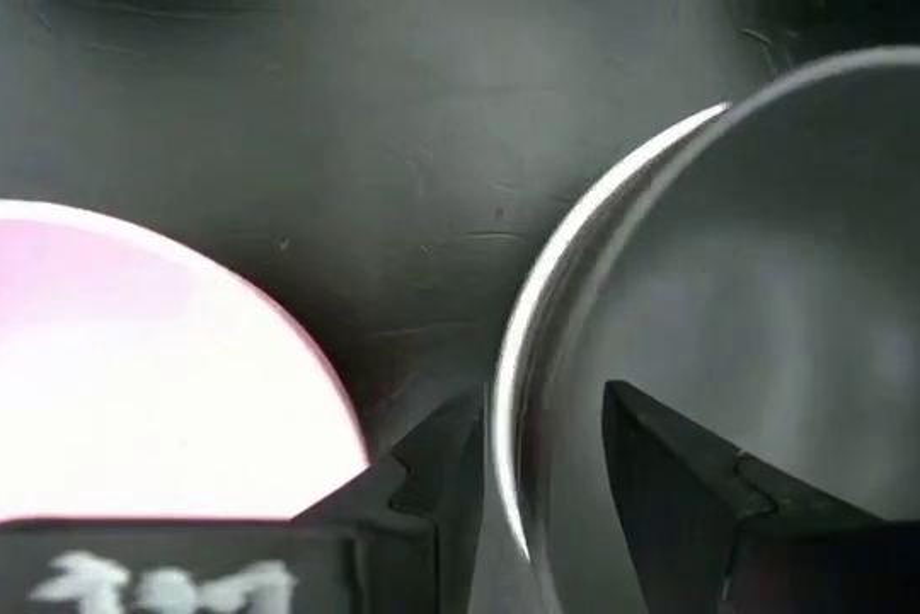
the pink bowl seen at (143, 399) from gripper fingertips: 13.4 cm
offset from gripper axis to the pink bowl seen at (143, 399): left: 11.9 cm, down: 3.0 cm
